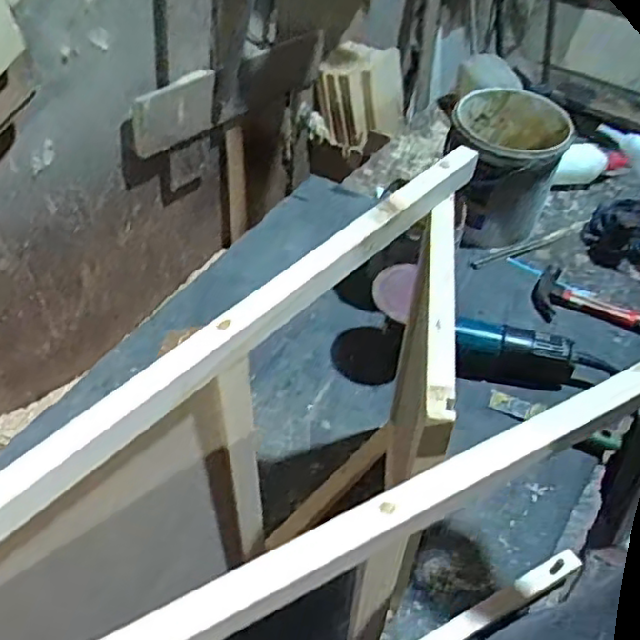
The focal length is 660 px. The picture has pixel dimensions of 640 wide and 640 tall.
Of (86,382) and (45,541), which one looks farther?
(86,382)

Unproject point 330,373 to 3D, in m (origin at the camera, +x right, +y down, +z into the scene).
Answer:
(0.015, 0.075, 0.923)

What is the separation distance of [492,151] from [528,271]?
8.74 inches

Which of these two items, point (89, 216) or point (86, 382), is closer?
point (86, 382)

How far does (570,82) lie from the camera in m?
2.416

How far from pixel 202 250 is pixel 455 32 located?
150.0cm

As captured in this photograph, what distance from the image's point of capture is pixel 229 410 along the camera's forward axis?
0.466 meters

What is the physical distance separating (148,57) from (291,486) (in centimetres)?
69.5

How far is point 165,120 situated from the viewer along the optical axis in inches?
43.96

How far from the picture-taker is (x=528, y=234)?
1.157 m

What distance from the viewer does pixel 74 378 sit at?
4.253 feet

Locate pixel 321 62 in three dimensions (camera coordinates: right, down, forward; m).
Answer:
(0.003, -0.552, 1.418)

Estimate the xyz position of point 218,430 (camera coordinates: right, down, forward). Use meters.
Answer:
(-0.074, 0.080, 0.483)

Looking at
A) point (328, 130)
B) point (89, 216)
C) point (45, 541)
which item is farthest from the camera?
point (328, 130)

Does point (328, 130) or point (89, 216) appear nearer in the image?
point (89, 216)

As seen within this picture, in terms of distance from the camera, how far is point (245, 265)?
1062 millimetres

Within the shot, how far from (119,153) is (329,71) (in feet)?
1.878

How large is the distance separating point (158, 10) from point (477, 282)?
0.646 metres

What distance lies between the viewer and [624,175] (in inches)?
51.65

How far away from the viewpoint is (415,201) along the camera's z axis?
1.735 ft

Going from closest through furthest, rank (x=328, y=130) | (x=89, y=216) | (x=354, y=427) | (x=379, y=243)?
(x=379, y=243)
(x=354, y=427)
(x=89, y=216)
(x=328, y=130)

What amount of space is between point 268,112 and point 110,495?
1.137 m

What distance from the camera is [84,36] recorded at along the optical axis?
92.5cm
